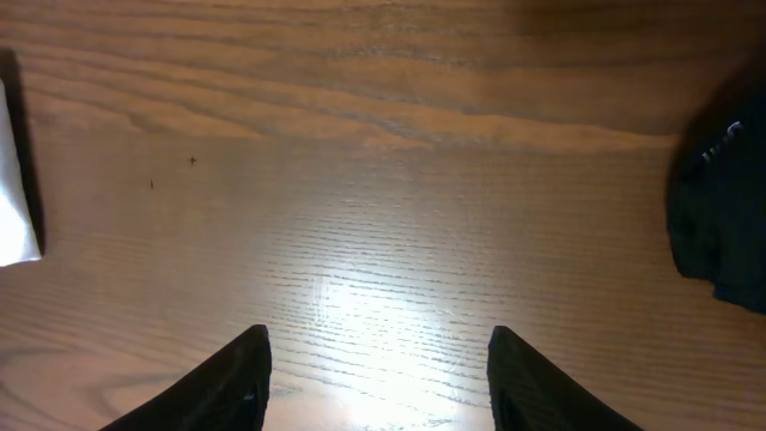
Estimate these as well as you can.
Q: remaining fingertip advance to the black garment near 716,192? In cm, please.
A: 9.0cm
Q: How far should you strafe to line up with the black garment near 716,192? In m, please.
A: Right 0.151m
